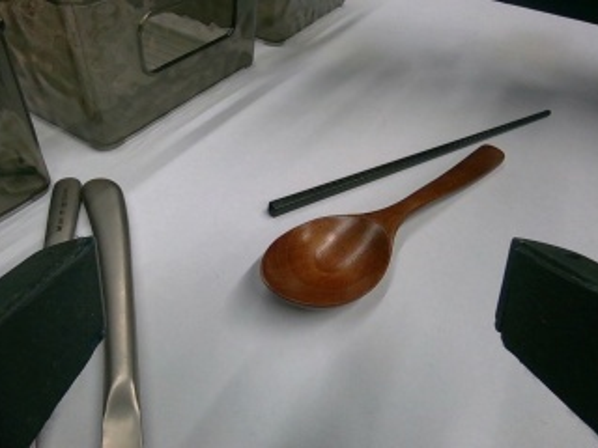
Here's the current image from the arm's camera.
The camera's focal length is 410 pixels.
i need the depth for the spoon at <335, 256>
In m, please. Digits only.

0.174

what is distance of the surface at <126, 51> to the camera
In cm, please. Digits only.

19.2

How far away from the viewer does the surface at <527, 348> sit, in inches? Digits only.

3.2

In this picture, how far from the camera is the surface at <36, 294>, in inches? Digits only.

2.3

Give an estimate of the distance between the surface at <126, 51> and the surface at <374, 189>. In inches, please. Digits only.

5.8

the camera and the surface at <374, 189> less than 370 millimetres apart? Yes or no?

Yes

